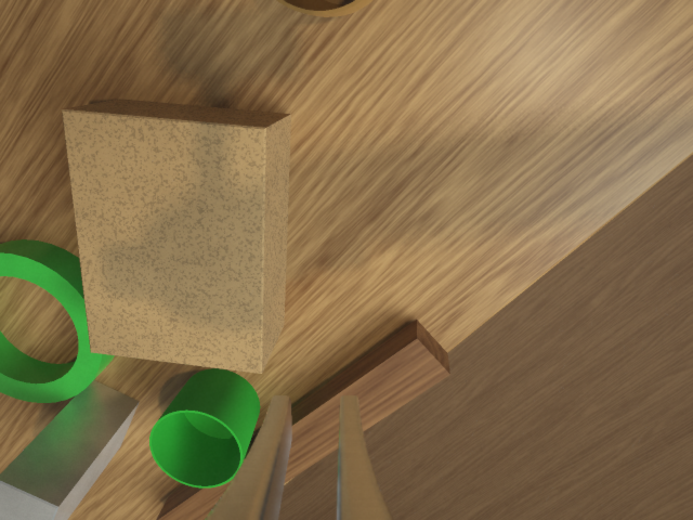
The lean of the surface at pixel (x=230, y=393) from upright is 3°.
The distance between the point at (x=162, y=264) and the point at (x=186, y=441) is 14.9 centimeters.
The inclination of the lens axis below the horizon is 68°.
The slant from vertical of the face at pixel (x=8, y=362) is 0°.
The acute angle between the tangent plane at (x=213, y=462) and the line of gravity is 2°.
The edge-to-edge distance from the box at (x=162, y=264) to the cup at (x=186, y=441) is 3.7 centimeters.
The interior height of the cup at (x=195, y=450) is 4.2 centimeters.
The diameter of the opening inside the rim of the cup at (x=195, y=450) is 5.5 centimeters.
